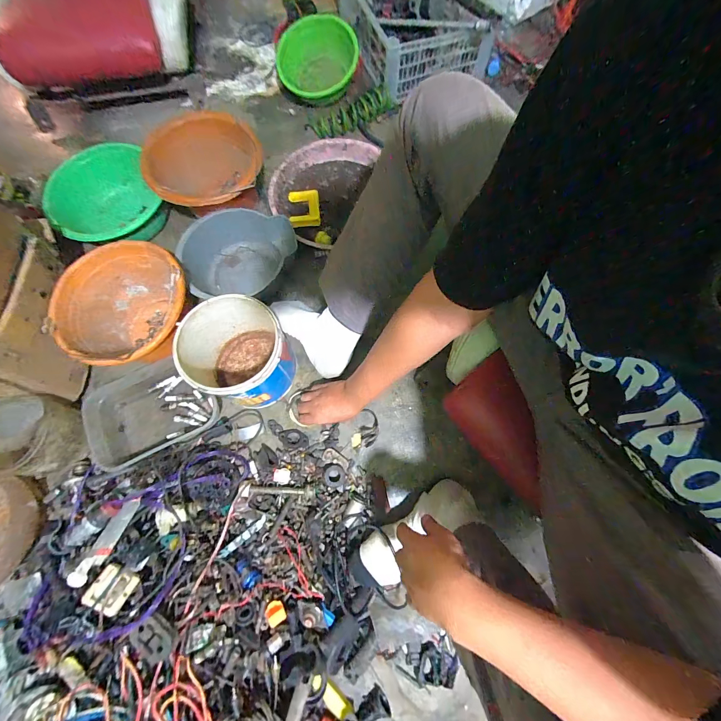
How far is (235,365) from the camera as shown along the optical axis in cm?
73.3

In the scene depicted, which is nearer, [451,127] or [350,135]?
[451,127]

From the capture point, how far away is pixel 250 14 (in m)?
1.051

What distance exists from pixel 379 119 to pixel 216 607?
1213mm

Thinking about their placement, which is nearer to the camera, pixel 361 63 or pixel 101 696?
pixel 101 696

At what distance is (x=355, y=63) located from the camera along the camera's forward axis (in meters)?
0.894

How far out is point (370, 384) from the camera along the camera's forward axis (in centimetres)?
54.2

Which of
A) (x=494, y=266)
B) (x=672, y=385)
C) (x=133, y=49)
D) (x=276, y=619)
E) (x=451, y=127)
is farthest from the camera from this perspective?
(x=133, y=49)

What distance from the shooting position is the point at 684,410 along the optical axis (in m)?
0.203

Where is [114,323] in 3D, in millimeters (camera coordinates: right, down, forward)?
(-534, -80, 703)

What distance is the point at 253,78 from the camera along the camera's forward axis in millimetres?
957

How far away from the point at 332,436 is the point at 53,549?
1.616 ft

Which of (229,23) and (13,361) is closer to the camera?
(13,361)

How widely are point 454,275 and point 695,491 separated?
256 millimetres

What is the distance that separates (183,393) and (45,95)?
33.06 inches

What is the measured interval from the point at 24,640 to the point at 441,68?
1.520 m

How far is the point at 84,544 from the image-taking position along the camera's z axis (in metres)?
0.544

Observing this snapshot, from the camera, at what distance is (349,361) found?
2.245 feet

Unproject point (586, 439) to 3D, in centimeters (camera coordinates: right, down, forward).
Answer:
(27.0, 9.4, 38.8)

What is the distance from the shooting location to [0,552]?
60.7 centimetres

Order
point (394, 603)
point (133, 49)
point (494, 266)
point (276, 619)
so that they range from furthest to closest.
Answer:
point (133, 49) → point (394, 603) → point (276, 619) → point (494, 266)

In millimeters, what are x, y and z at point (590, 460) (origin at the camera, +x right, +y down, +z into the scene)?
(270, 118, 380)

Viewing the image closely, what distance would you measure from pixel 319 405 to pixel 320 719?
1.749 ft
